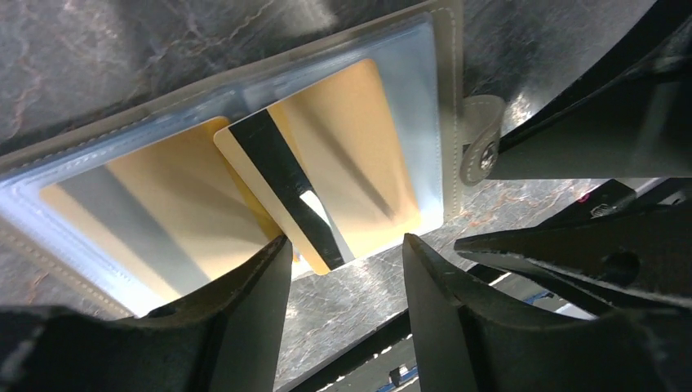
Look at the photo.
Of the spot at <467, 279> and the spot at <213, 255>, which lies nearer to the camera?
spot at <467, 279>
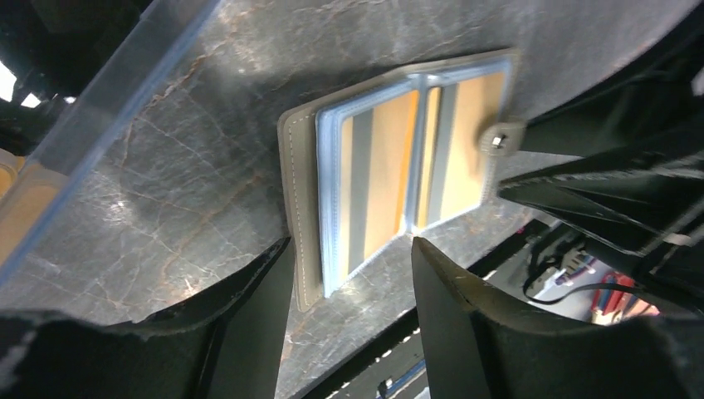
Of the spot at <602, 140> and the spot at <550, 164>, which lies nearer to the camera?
spot at <602, 140>
